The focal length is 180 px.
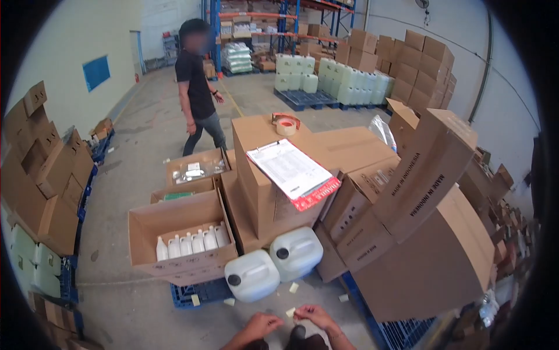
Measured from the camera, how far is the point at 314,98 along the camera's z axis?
3958 millimetres

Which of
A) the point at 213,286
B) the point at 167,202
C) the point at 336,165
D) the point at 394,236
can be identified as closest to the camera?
the point at 394,236

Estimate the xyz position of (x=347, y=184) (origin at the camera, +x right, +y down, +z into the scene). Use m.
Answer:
(0.374, 0.028, 0.837)

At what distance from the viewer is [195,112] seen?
1332 mm

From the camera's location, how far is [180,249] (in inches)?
37.65

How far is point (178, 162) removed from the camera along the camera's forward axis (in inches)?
63.37

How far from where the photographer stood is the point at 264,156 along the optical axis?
0.75m

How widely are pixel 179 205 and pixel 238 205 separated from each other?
15.01 inches

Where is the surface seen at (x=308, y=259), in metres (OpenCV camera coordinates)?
(0.206, 0.471, 0.953)

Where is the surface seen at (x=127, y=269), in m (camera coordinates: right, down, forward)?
(-1.614, 1.001, 1.298)

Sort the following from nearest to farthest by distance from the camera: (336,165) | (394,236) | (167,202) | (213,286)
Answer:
(394,236), (336,165), (167,202), (213,286)

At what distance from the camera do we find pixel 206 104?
4.361 ft

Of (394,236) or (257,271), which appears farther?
(257,271)

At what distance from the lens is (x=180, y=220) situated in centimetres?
101.8

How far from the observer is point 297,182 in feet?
2.13

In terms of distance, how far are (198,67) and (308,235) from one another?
1491 mm

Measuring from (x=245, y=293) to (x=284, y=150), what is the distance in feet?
2.49

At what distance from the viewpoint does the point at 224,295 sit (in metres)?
1.14

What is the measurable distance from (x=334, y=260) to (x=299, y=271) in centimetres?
45.7

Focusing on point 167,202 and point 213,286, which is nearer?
point 167,202

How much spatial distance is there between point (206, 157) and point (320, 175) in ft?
4.12

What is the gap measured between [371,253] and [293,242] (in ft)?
1.49

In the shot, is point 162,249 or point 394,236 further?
point 162,249
